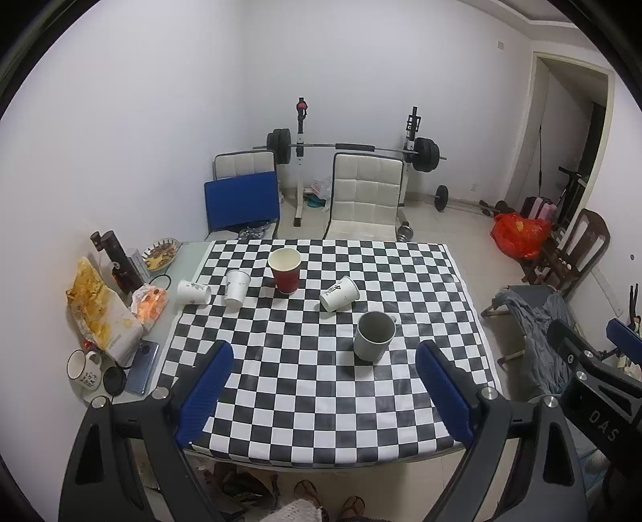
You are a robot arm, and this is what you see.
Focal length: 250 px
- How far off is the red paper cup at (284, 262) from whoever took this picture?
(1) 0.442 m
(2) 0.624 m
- (2) 0.624 m
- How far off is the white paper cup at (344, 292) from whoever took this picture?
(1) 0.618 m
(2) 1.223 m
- (1) 0.618 m
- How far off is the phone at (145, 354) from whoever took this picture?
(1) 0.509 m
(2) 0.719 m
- (1) 0.509 m
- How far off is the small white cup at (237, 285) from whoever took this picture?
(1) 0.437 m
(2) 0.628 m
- (2) 0.628 m
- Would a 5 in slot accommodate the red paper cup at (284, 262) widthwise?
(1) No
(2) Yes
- (2) Yes
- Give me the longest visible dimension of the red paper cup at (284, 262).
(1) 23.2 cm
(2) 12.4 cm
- (2) 12.4 cm
